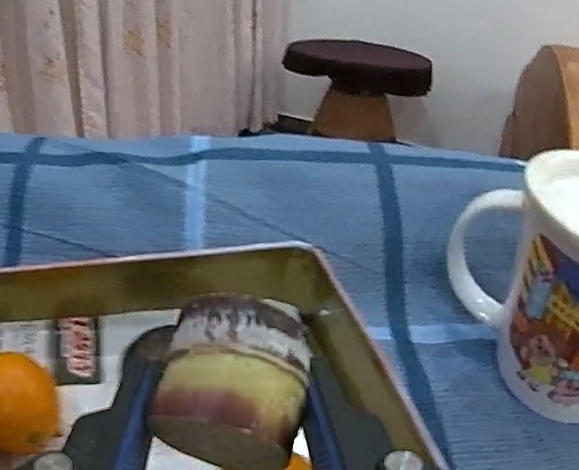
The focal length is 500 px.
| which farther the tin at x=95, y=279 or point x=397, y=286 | Point x=397, y=286 |
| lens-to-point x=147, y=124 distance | 68 inches |
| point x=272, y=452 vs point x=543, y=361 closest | Point x=272, y=452 |
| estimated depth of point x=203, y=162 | 11 inches |
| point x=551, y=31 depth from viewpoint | 75 inches |
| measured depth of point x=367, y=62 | 72 inches |
